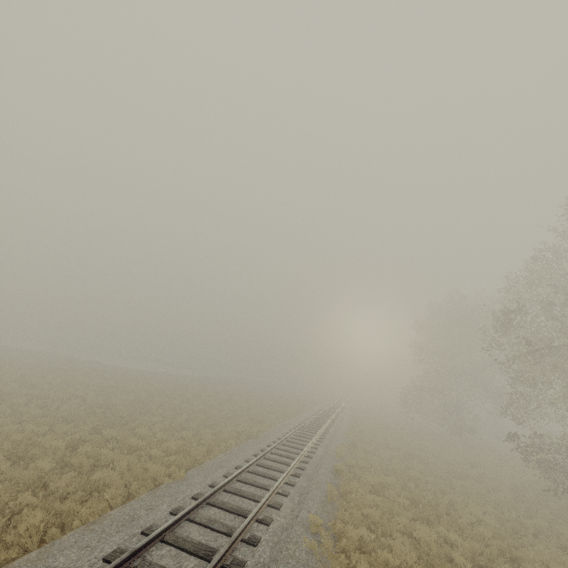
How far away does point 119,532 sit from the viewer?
6.75m

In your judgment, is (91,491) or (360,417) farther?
(360,417)

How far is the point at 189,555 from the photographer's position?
20.3 feet

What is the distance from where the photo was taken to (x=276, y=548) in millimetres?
7121

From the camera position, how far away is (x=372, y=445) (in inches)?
867

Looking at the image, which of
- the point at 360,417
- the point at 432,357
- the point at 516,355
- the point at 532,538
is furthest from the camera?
the point at 360,417

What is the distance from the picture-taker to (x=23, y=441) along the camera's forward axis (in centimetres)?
1041

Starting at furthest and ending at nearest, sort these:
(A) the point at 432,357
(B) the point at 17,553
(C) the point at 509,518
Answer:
(A) the point at 432,357 > (C) the point at 509,518 > (B) the point at 17,553

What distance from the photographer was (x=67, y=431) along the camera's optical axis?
1245 cm

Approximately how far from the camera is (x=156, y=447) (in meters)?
13.2

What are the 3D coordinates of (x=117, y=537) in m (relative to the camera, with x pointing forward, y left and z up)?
(6.40, 3.75, -5.71)

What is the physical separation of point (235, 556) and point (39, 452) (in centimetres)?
864

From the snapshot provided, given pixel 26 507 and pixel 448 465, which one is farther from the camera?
pixel 448 465

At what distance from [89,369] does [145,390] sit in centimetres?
1369

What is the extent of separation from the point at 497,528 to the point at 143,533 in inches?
548

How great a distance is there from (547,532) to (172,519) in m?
15.0

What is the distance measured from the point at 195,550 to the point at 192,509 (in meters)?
1.56

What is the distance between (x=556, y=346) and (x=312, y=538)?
16274 millimetres

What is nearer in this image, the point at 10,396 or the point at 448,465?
the point at 10,396

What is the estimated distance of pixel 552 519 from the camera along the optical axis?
12.6 metres
